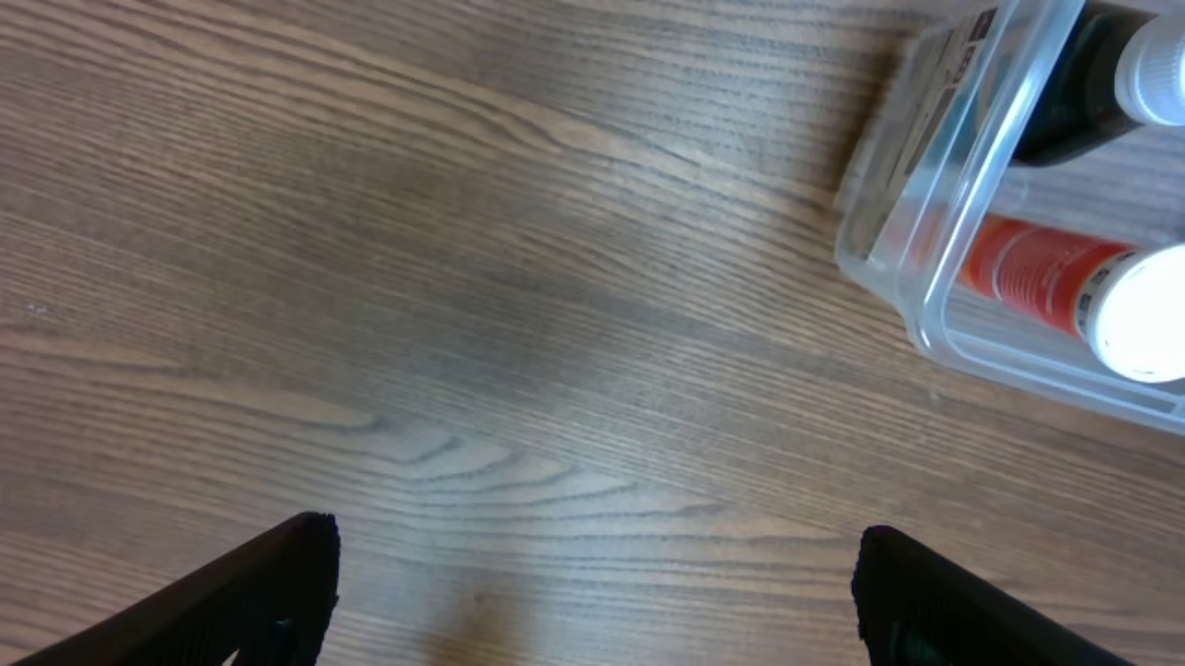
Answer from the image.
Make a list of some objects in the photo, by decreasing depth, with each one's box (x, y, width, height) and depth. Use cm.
1. clear plastic container: [837, 0, 348, 433]; 20.2 cm
2. dark brown bottle: [1015, 2, 170, 164]; 16.4 cm
3. orange bottle: [959, 215, 226, 168]; 14.1 cm

